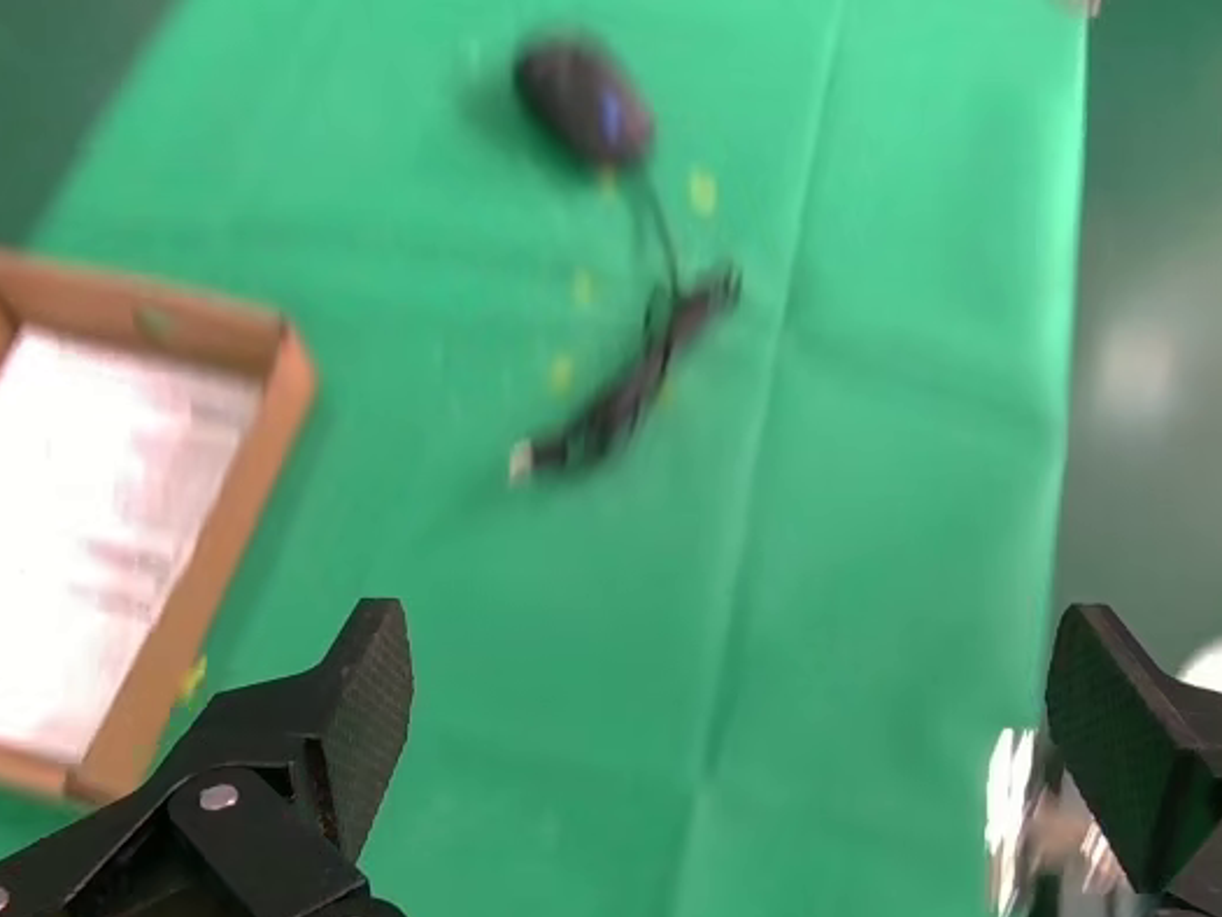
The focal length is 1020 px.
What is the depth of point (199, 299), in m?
0.487
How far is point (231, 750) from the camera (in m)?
0.114
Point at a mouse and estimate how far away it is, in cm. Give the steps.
Pixel: (587, 105)
Edges: (552, 135), (621, 66)
Span in the image = sqrt((621 - 552)**2 + (135 - 66)**2) = 98 px
Actual span ~ 5.7 cm
Depth = focal length * actual span / span in the image = 1020 * 5.7 / 98 = 59.3 cm
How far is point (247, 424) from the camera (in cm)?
50.9
